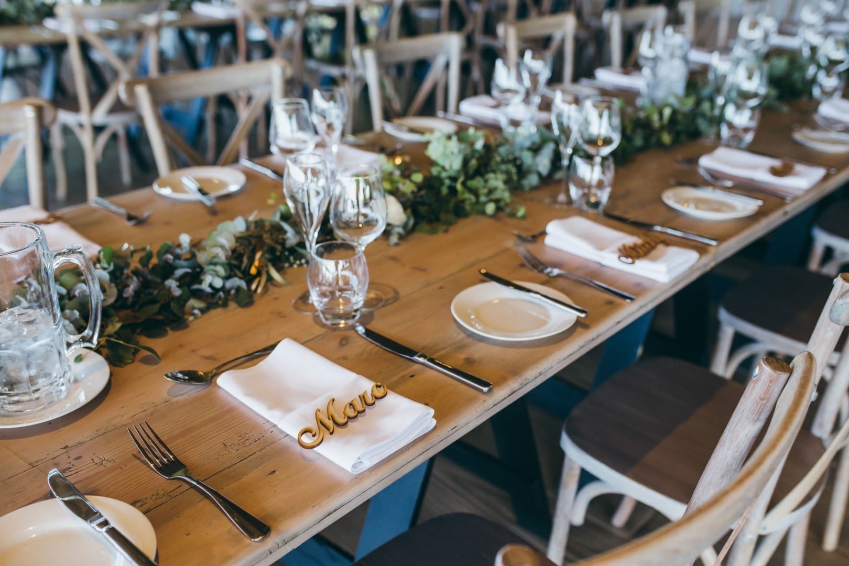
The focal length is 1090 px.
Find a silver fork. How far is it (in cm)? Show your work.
Location: (179, 472)
Opposite edges: (127, 430), (265, 536)
Size in the image = √((265 − 127)² + (536 − 430)²) = 174 px
True size ≈ 18.2 cm
Distance = focal length × true size / size in the image = 1090 × 18.2 / 174 = 114.0 cm
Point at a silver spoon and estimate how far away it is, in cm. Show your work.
Location: (214, 372)
Opposite edges: (165, 378), (276, 346)
Size in the image = √((276 − 165)² + (378 − 346)²) = 116 px
True size ≈ 13.4 cm
Distance = focal length × true size / size in the image = 1090 × 13.4 / 116 = 125.9 cm
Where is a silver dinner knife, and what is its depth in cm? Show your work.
Location: (422, 358)
Opposite edges: (354, 327), (490, 389)
Size in the image = √((490 − 354)² + (389 − 327)²) = 149 px
True size ≈ 17.9 cm
Distance = focal length × true size / size in the image = 1090 × 17.9 / 149 = 130.9 cm
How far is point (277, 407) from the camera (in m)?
1.22
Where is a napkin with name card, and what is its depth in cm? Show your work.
Location: (313, 390)
Opposite edges: (225, 372), (415, 438)
Size in the image = √((415 − 225)² + (438 − 372)²) = 201 px
True size ≈ 22.5 cm
Distance = focal length × true size / size in the image = 1090 × 22.5 / 201 = 122.0 cm
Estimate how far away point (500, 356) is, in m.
1.32
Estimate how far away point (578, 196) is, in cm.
178.4
